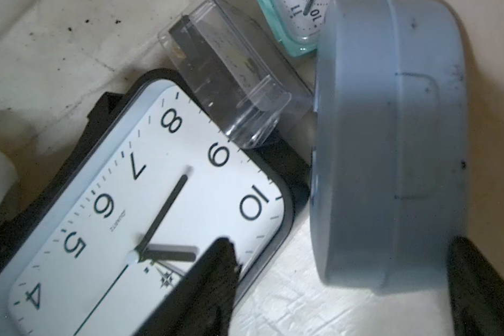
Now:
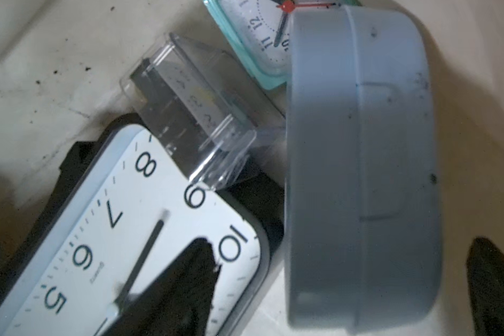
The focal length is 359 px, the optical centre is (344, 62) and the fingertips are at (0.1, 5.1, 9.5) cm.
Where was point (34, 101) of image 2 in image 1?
[64, 48]
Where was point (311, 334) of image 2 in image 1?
[330, 290]
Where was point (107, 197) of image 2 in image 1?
[131, 149]
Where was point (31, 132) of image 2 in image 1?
[57, 79]
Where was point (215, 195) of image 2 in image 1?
[242, 155]
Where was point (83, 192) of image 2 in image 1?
[108, 143]
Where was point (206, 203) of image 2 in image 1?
[230, 162]
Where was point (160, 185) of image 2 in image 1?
[184, 142]
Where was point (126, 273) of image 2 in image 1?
[147, 224]
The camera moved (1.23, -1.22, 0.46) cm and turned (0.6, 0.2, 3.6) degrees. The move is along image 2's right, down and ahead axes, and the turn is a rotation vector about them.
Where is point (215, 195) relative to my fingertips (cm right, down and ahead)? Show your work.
In image 1: (242, 155)
Lens distortion: small, but non-square pixels can throw off triangulation
Depth ≈ 16.1 cm
Right of the camera ≈ -5.8 cm
Down from the camera ≈ 5.6 cm
From the fingertips = (right, down, depth) - fingertips = (-5.8, 5.6, 16.1) - (0.1, 5.1, 9.5) = (-5.9, 0.5, 6.6) cm
Between the fingers? no
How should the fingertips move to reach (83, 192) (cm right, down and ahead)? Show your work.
In image 1: (108, 143)
Lens distortion: small
With the camera's turn undone = (108, 143) rotated by (-0.6, -0.2, -3.6) degrees = (111, 162)
Parallax in y = 162 - 192 = -30 px
Pixels from centre = 162 - 62 = 100 px
Depth = (focal length · move down - pixels from centre · move ahead) / parallax = (359 · (-1.22) - 100 · 0.46) / (-30) = (-437.98 - 46) / (-30) = -483.98 / (-30) = 16.1 cm
Right of the camera ≈ -11.7 cm
Down from the camera ≈ 5.5 cm
From the fingertips = (right, down, depth) - fingertips = (-11.7, 5.5, 16.1) - (0.1, 5.1, 9.5) = (-11.8, 0.4, 6.6) cm
Between the fingers? no
